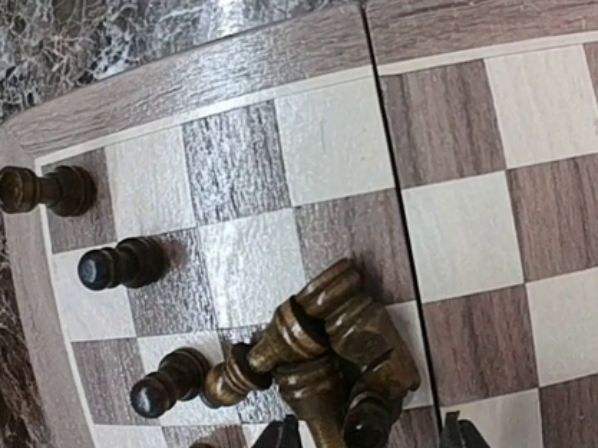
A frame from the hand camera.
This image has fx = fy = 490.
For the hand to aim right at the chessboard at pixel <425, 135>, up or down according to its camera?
up

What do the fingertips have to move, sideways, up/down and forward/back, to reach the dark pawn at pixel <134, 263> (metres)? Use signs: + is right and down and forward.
[-0.066, -0.015, 0.043]

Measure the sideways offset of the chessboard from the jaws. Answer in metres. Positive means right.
0.014

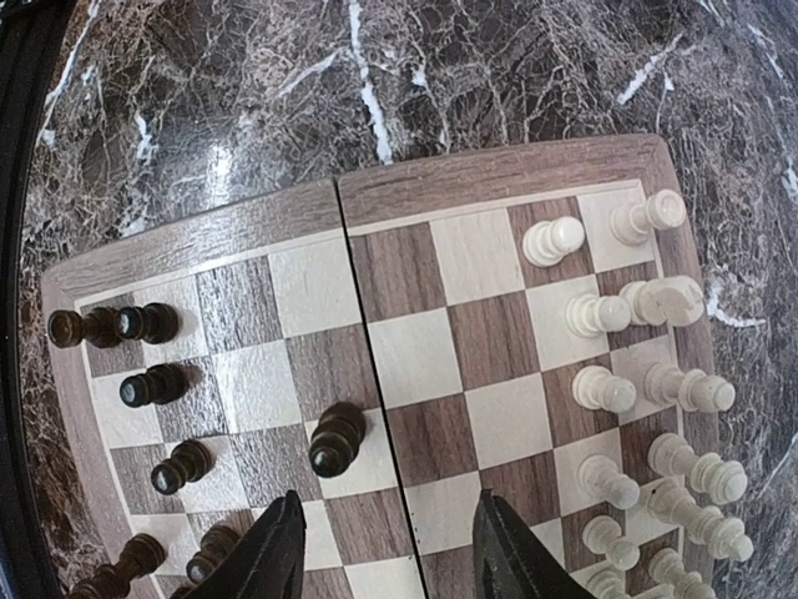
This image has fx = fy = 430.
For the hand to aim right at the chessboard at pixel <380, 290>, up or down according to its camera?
up

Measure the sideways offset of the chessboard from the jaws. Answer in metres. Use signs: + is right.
-0.003

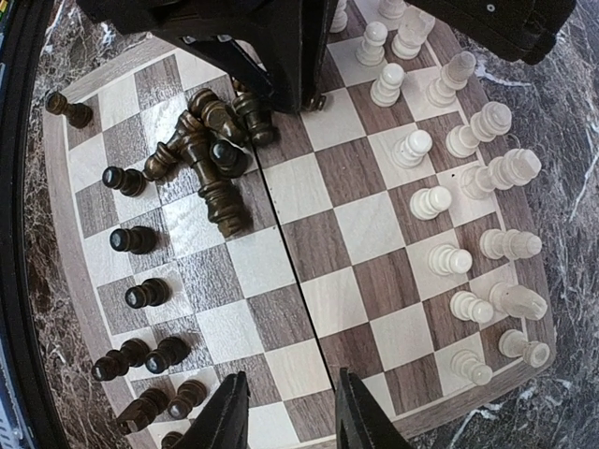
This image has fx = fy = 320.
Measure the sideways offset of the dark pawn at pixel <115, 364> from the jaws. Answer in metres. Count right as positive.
-0.087

